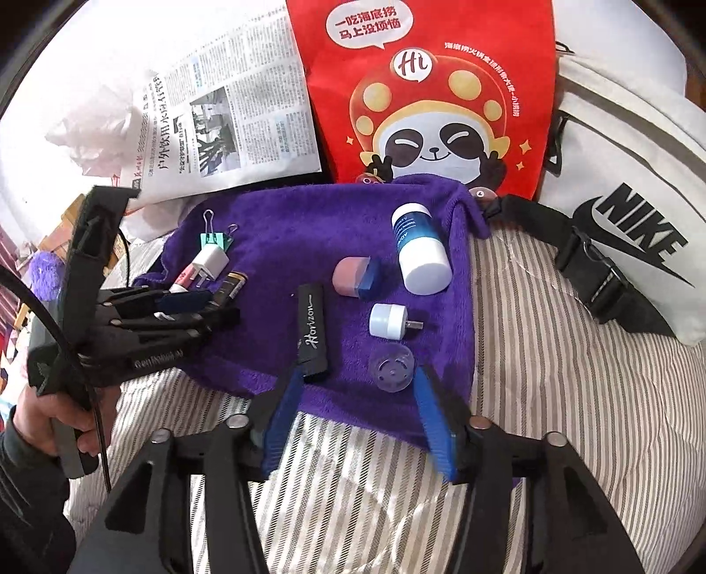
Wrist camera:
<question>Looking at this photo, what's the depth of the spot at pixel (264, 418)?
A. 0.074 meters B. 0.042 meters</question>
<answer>A.</answer>
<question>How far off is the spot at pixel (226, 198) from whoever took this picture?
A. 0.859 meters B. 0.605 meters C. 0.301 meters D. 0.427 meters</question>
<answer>C.</answer>
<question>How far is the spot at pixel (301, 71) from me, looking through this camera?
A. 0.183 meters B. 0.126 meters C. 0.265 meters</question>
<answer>A.</answer>
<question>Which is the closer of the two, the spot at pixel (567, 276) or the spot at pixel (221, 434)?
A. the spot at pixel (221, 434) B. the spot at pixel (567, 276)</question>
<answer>A.</answer>
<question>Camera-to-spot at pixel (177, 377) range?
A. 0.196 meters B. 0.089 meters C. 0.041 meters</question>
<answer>A.</answer>
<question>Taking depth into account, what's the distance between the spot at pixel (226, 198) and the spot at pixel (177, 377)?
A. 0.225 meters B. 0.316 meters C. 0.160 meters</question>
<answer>A.</answer>
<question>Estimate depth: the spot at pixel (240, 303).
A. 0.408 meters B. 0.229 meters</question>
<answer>B.</answer>
